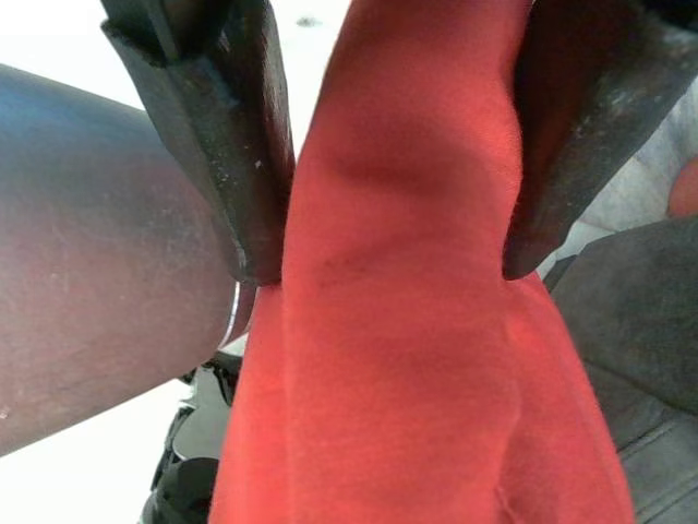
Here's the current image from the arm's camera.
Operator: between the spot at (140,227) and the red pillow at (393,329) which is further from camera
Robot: the spot at (140,227)
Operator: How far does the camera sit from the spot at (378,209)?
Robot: approx. 0.061 m
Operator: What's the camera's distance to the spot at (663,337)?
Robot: approx. 0.397 m
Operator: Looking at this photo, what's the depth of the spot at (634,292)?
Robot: approx. 0.474 m
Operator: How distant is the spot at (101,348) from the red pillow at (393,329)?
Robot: approx. 0.074 m
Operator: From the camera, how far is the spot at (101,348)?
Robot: approx. 0.097 m
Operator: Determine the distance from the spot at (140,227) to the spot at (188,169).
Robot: approx. 0.045 m
